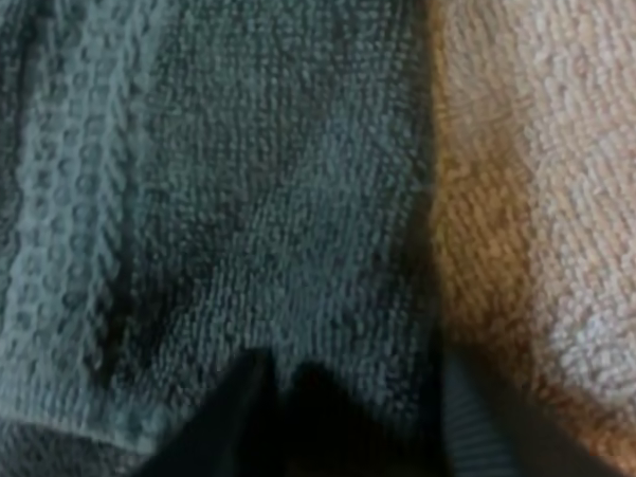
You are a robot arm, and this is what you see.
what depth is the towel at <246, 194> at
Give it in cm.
Depth: 14.2 cm.
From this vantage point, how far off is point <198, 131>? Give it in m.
About 0.144 m.
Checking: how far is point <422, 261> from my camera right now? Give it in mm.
It's 131 mm away.
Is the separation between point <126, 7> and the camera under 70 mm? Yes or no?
no
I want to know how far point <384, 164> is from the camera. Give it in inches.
I'd estimate 5.2 in.
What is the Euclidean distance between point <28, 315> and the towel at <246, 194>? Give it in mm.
Roughly 61 mm.
